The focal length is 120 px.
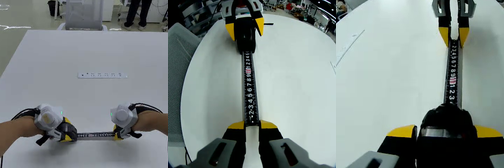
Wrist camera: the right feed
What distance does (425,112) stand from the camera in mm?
177

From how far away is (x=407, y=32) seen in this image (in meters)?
0.327

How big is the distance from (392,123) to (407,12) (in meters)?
0.437

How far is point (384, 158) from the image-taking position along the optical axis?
6.4cm

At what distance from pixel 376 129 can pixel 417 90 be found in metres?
0.097

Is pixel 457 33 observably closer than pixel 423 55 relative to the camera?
No

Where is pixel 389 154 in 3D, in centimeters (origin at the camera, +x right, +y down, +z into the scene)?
(-2.3, 4.8, 7.1)

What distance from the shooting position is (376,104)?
0.676ft

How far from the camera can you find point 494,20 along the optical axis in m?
0.287

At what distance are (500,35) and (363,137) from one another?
1.243ft

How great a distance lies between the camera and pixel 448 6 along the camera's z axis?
0.646 feet

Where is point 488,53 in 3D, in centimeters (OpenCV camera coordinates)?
(14.0, -6.1, 21.3)

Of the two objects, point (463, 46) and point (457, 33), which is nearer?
point (463, 46)

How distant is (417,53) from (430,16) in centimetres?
20.3

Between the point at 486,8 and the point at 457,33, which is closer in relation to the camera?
the point at 457,33

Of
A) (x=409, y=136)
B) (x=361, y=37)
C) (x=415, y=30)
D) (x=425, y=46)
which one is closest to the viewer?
(x=409, y=136)

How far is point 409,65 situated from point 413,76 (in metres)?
0.033

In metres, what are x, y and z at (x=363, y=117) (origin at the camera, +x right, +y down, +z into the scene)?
(-0.104, 0.060, 0.196)

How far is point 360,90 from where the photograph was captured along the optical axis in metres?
0.235

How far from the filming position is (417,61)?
24.4cm

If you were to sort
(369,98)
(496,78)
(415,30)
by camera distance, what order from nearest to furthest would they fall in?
(496,78) → (369,98) → (415,30)

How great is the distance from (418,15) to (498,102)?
0.389 meters

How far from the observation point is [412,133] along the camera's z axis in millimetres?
101
